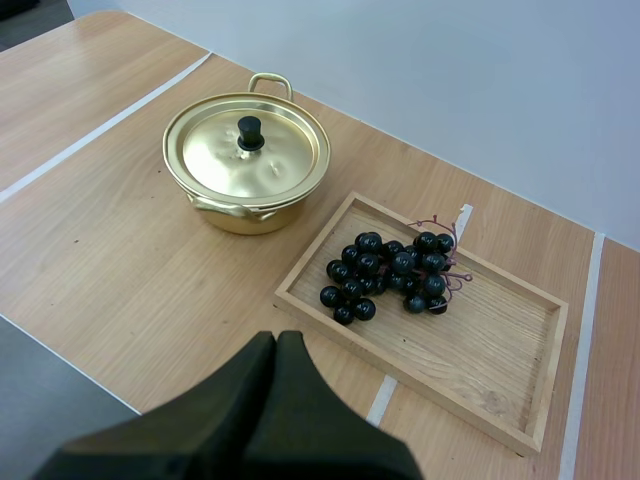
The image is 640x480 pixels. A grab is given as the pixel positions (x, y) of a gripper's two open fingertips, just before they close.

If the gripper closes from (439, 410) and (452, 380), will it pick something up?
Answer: No

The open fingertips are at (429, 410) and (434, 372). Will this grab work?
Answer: Yes

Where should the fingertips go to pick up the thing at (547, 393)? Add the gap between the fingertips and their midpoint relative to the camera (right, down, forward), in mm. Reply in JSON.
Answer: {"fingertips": [[388, 383], [402, 354]], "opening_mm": 31, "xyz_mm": [65, 114, 350]}

